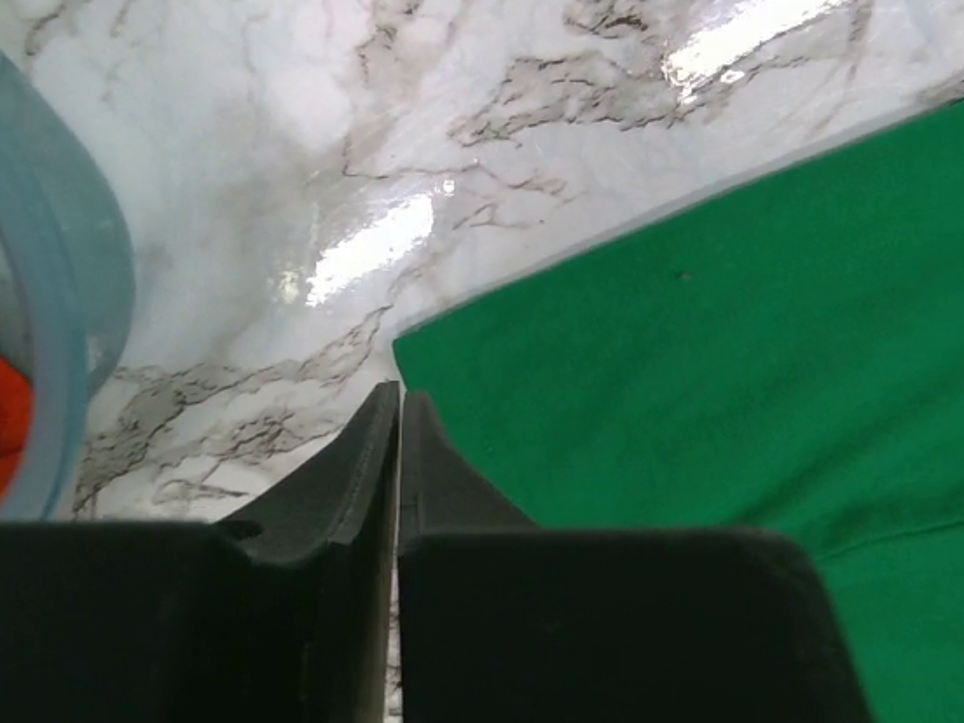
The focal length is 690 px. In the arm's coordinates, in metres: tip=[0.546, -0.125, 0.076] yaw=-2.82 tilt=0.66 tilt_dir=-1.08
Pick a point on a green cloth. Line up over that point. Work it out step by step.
Green cloth: at (760, 362)
Spot straight below the gripper: (431, 342)
Error right in the image ≈ 0.092 m
Error up in the image ≈ -0.003 m
Image right, in the arm's axes = (cos(yaw), sin(yaw)) = (cos(-2.82), sin(-2.82)) = (-0.949, -0.316)
Image up, in the arm's axes = (-sin(yaw), cos(yaw)) = (0.316, -0.949)
Move = error right × image right + error up × image up = 0.092 × (-0.949, -0.316) + (-0.003) × (0.316, -0.949) = (-0.088, -0.026) m
Goal = tip + move = (0.546, -0.125) + (-0.088, -0.026) = (0.458, -0.151) m
Length of the move = √((-0.088)² + (-0.026)²) = 0.092 m
Lined up to begin with (within 0.02 m)? 0.092 ≥ 0.02, so no
